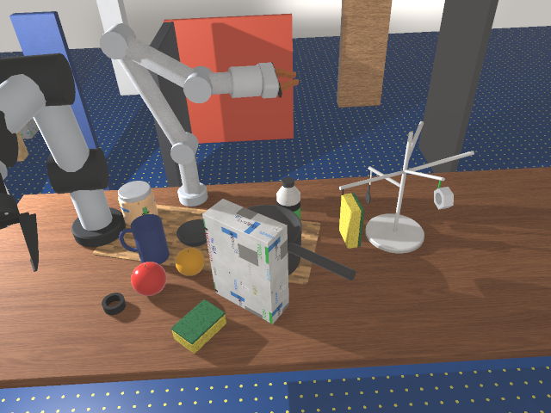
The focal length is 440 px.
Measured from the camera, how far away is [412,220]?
114.5 cm

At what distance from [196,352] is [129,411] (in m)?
0.958

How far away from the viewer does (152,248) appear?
1.028 metres

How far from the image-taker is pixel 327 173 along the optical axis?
9.344 ft

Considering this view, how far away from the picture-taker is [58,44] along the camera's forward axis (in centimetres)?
215.6

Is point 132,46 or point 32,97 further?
point 132,46

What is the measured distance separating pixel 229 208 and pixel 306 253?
0.631ft

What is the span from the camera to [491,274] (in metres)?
1.005

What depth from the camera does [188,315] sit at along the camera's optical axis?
2.933 feet

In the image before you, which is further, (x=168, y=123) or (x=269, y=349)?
(x=168, y=123)

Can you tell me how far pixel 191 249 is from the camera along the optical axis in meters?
1.015

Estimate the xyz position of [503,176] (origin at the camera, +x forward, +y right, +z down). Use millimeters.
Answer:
(1317, 678, -88)

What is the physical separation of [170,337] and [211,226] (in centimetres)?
24.6

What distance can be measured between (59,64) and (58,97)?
6.5cm

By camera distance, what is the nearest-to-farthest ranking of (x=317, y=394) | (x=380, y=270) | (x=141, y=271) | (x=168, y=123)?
(x=141, y=271) < (x=380, y=270) < (x=168, y=123) < (x=317, y=394)

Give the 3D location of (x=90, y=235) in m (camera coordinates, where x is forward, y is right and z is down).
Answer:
(1.105, -0.461, 0.072)

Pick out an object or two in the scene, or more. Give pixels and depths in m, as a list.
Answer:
- mug (148, 241): 1.013 m
- sponge (199, 326): 0.871 m
- bowl (192, 233): 1.143 m
- nut (443, 198): 0.851 m

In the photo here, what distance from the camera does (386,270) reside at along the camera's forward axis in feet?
3.362
